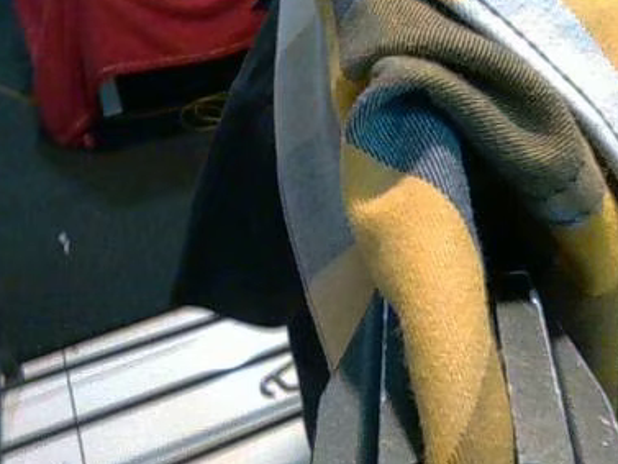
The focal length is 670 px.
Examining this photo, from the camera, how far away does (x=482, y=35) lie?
0.283 feet

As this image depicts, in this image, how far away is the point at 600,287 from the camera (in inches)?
3.53

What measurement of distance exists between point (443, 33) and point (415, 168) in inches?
0.77

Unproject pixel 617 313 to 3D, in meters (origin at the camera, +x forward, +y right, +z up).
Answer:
(0.094, 0.045, -0.012)

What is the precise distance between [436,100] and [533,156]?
0.014 meters

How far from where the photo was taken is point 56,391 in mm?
1070

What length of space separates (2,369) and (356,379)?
3.760ft

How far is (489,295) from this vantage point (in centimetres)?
7.8

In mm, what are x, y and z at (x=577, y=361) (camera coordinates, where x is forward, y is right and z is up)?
(72, 30, -14)

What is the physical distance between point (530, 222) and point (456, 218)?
2.0 cm

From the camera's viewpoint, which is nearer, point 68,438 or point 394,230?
point 394,230

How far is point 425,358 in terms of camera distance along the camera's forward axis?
0.067m

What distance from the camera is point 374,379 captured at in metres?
0.074

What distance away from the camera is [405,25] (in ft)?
0.273

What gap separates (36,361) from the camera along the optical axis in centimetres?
112.6

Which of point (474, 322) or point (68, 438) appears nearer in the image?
point (474, 322)

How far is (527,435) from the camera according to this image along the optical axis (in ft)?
0.211

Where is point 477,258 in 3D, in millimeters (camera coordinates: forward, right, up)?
(72, 19, -3)

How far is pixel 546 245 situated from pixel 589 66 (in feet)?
0.089
